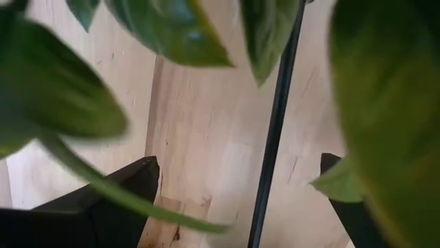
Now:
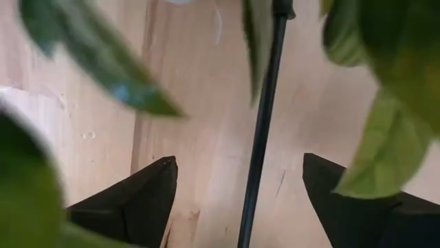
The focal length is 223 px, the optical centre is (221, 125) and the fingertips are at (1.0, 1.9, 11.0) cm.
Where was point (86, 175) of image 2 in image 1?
[101, 159]
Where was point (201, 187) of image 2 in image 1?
[214, 173]
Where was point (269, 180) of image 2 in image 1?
[281, 166]
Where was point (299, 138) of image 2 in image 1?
[312, 125]
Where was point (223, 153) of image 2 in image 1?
[236, 139]
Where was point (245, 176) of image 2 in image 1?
[258, 165]
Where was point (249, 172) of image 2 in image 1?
[263, 164]
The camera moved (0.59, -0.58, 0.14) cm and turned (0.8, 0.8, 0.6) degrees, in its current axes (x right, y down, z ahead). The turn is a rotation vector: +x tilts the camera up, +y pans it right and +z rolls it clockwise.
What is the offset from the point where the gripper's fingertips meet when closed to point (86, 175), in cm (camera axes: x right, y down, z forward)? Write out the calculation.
Match in image 1: (101, 159)
Lens distortion: small, but the shift is too small to rely on once the turn is undone
Depth by eye: about 13.4 cm
Right of the camera = (x - centre x) * depth / focal length = (86 - 221) * 13.4 / 223 = -8.1 cm
Down from the camera = (y - centre y) * depth / focal length = (175 - 125) * 13.4 / 223 = 3.0 cm
Offset = (right, down, depth) - fingertips = (-8.1, 3.0, 13.4) - (1.0, 1.9, 11.0) = (-9.1, 1.1, 2.4) cm
Is that point where the fingertips would close? no
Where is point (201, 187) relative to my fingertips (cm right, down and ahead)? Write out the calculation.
Match in image 1: (214, 173)
Lens distortion: small
Without the rotation = (214, 173) rotated by (-0.8, -0.8, -0.6) degrees = (211, 176)
Disparity in y = 176 - 187 = -11 px
Pixels from centre = 176 - 125 = 51 px
Depth = (focal length * move down - pixels from centre * move ahead) / disparity = (223 * (-0.58) - 51 * 0.14) / (-11) = (-129.34 - 7.14) / (-11) = -136.48 / (-11) = 12.4 cm
Right of the camera = (x - centre x) * depth / focal length = (201 - 221) * 12.4 / 223 = -1.1 cm
Down from the camera = (y - centre y) * depth / focal length = (187 - 125) * 12.4 / 223 = 3.4 cm
Offset = (right, down, depth) - fingertips = (-1.1, 3.4, 12.4) - (1.0, 1.9, 11.0) = (-2.1, 1.5, 1.4) cm
Is that point where the fingertips would close? no
